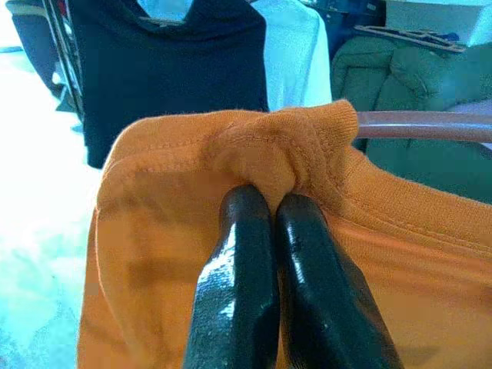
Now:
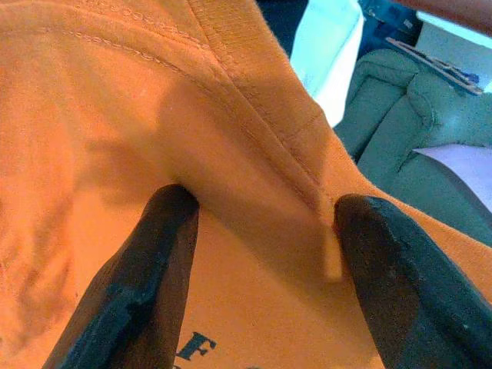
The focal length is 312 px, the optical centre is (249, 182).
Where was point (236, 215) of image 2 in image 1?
hidden
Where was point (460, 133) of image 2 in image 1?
[457, 93]
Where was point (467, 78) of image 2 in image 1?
[445, 39]
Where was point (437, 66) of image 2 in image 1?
[412, 38]
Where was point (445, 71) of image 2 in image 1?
[422, 39]
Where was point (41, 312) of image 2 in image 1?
out of view
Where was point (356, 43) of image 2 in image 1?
[324, 45]
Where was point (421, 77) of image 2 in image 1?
[400, 52]
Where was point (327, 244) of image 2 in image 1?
hidden
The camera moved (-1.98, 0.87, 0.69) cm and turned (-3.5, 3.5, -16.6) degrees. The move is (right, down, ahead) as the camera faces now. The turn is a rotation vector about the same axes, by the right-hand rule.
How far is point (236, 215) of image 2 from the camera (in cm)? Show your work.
Same point in image 1: hidden, so can't triangulate
Depth ≈ 10.1 cm
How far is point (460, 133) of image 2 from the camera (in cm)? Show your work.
Same point in image 1: (457, 93)
Lens distortion: small
With the camera's turn undone = (457, 93) rotated by (3.5, -3.5, 16.6) degrees = (452, 136)
Parallax in x = 452 - 460 = -8 px, too small to triangulate
Depth ≈ 89.9 cm
